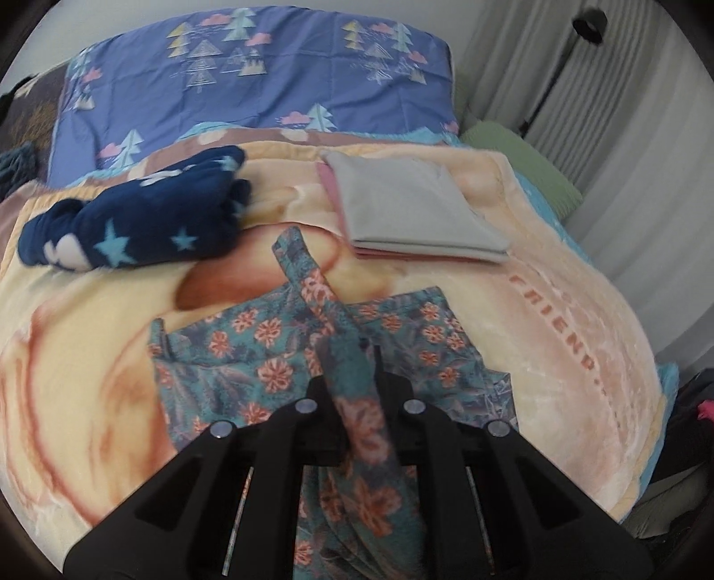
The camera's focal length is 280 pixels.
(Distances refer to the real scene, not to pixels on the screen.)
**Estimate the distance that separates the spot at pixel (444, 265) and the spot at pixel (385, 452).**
283 mm

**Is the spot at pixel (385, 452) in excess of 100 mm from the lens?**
no

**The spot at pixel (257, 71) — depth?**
624 mm

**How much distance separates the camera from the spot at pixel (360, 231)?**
276 mm

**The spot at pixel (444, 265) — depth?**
325 mm

